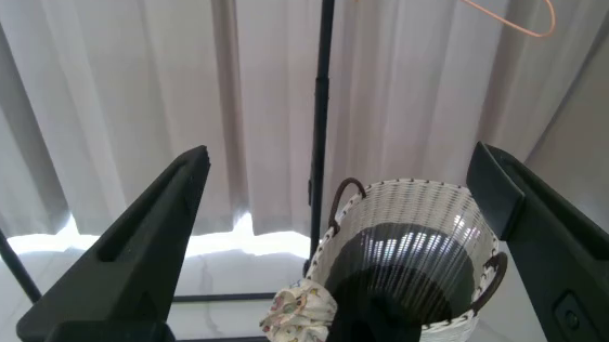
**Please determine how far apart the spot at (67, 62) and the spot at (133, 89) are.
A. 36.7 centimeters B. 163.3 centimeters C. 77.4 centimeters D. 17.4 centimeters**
D

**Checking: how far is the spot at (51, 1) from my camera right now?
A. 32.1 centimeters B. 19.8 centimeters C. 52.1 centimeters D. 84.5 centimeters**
D

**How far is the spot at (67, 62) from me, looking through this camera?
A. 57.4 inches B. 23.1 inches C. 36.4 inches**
C

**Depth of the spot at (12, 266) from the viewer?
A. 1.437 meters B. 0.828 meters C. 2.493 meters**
B

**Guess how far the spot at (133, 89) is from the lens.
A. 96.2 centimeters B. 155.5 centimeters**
A

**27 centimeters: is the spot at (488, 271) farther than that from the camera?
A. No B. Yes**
B

